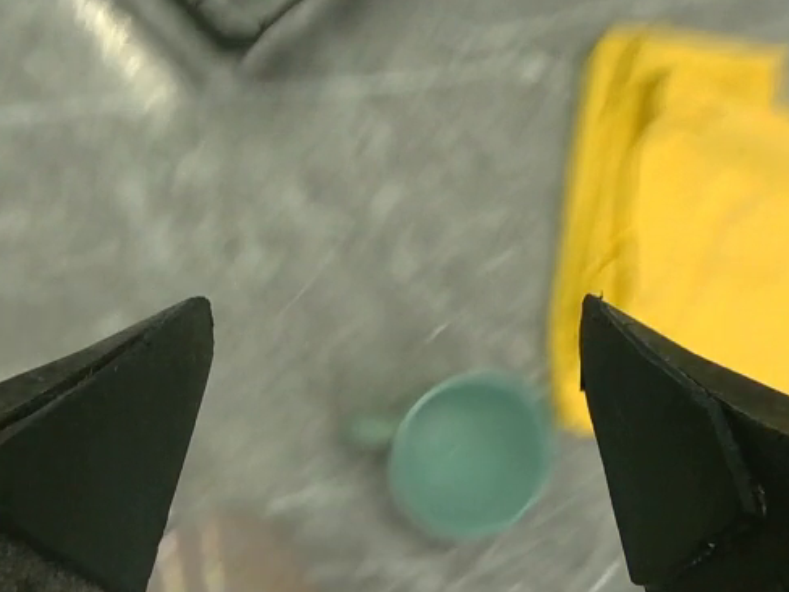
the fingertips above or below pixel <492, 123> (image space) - below
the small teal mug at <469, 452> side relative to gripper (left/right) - right
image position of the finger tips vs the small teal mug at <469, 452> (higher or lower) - higher
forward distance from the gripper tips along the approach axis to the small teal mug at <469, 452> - 53 mm
